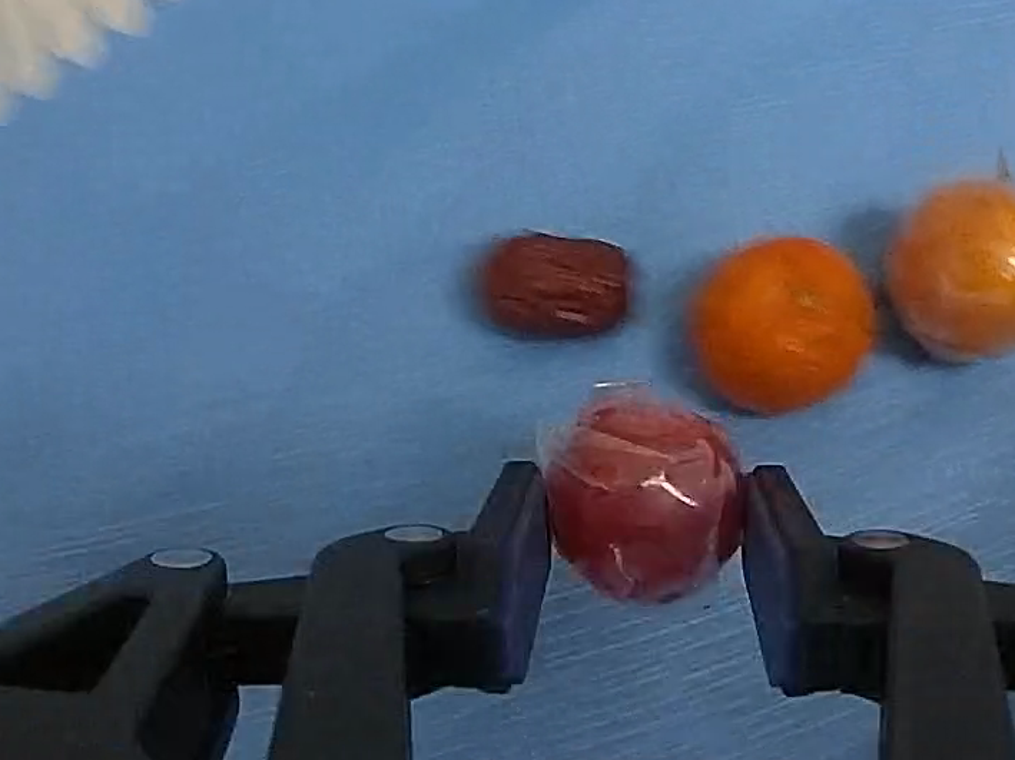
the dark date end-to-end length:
3.0 centimetres.
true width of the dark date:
2.1 centimetres.
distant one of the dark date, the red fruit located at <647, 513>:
The dark date.
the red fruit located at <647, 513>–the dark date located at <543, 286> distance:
8.7 centimetres.
